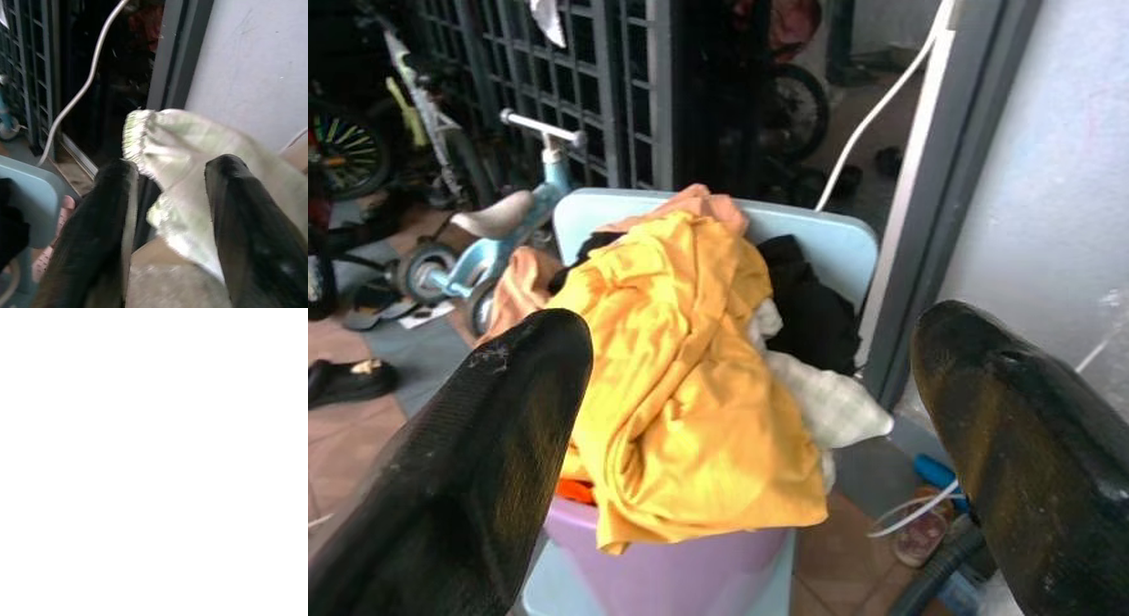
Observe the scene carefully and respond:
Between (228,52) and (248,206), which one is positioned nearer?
(248,206)

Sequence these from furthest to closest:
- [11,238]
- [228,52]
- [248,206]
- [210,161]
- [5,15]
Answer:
[5,15] > [228,52] > [11,238] > [210,161] > [248,206]

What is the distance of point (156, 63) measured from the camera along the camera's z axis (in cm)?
61.7

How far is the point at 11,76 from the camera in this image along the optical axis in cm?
143.2

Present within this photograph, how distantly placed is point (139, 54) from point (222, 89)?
417 millimetres

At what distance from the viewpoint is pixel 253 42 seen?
49.6cm

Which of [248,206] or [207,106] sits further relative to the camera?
[207,106]

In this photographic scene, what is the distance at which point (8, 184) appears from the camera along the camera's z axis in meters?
0.441

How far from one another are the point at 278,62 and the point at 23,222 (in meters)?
0.534

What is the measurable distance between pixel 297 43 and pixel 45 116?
1.192 meters

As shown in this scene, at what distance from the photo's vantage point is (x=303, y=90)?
458 mm

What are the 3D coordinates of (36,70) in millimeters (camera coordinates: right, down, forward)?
(-548, -393, 1203)

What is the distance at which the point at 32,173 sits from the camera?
43.8 centimetres

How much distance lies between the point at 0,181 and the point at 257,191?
46.5cm

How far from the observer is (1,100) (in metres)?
1.341

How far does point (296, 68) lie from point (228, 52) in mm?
140

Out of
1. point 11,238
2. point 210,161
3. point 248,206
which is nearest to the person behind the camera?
point 248,206

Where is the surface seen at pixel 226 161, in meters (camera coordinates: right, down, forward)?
(0.025, 0.003, 0.090)

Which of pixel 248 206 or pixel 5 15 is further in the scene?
pixel 5 15

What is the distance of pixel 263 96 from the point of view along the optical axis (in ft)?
1.682

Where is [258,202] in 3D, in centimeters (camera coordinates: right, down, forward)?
(2.6, 1.2, 6.6)

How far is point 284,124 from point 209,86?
18.5 cm

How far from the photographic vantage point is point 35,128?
140.4cm
